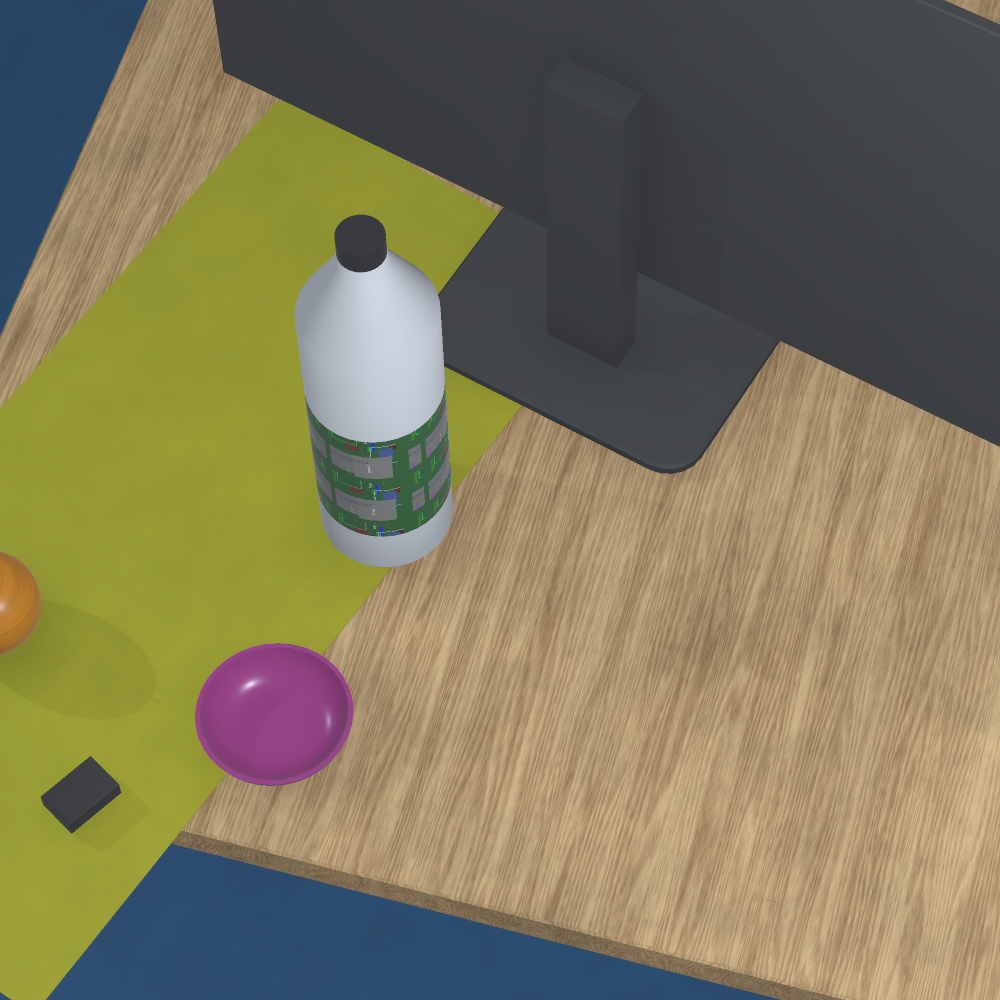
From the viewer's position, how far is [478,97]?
6.506ft

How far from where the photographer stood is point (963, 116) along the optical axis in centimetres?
172.7

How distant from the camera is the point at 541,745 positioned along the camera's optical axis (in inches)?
77.33

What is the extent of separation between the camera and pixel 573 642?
6.568 feet

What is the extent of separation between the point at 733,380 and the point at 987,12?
1.257 ft

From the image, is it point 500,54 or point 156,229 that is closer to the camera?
point 500,54

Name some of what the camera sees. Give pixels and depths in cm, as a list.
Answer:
- monitor (685, 184): 193.1 cm
- bottle (376, 399): 185.8 cm

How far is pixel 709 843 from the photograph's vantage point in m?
1.927

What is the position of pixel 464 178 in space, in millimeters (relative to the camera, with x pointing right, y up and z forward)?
(-24, 216, 2069)

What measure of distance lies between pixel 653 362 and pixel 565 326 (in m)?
0.065

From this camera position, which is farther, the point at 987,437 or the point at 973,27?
the point at 987,437

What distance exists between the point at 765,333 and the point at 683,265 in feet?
0.230

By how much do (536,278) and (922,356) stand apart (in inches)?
12.61

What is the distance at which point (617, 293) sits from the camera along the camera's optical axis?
2023 mm

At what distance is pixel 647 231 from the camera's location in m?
1.996

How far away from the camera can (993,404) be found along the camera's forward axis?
1932mm

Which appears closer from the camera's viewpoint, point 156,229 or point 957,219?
point 957,219

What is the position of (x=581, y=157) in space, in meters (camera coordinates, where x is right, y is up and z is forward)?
(0.051, 0.213, 1.921)
